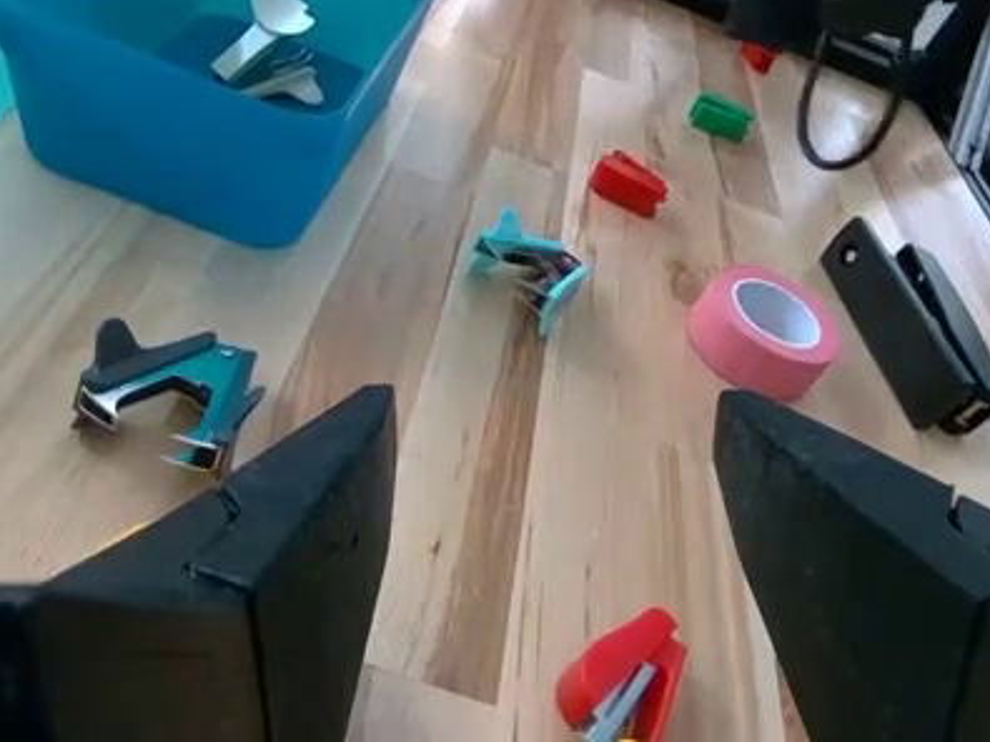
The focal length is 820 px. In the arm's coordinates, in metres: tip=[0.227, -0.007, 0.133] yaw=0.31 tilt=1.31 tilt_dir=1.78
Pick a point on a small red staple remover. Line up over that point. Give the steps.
Small red staple remover: at (622, 678)
Spot straight below the gripper: below the picture
Gap right in the picture ≈ 0.069 m
Gap up in the picture ≈ 0.038 m
Picture right, in the arm's axes = (cos(yaw), sin(yaw)) = (cos(0.31), sin(0.31)) = (0.952, 0.305)
Picture up, in the arm's axes = (-sin(yaw), cos(yaw)) = (-0.305, 0.952)
Move = gap right × picture right + gap up × picture up = 0.069 × (0.952, 0.305) + 0.038 × (-0.305, 0.952) = (0.054, 0.057) m
Goal = tip + move = (0.227, -0.007) + (0.054, 0.057) = (0.281, 0.050) m
Length of the move = √(0.054² + 0.057²) = 0.079 m
Lined up before the move (within 0.02 m)? 0.079 ≥ 0.02, so no
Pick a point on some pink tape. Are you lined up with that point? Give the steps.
Pink tape: at (763, 329)
Spot straight below the gripper: below the picture
Gap right in the picture ≈ 0.151 m
Gap up in the picture ≈ 0.203 m
Picture right, in the arm's axes = (cos(yaw), sin(yaw)) = (cos(0.31), sin(0.31)) = (0.952, 0.305)
Picture up, in the arm's axes = (-sin(yaw), cos(yaw)) = (-0.305, 0.952)
Move = gap right × picture right + gap up × picture up = 0.151 × (0.952, 0.305) + 0.203 × (-0.305, 0.952) = (0.082, 0.239) m
Goal = tip + move = (0.227, -0.007) + (0.082, 0.239) = (0.309, 0.232) m
Length of the move = √(0.082² + 0.239²) = 0.253 m
Lined up (within 0.02 m)? 0.253 ≥ 0.02, so no
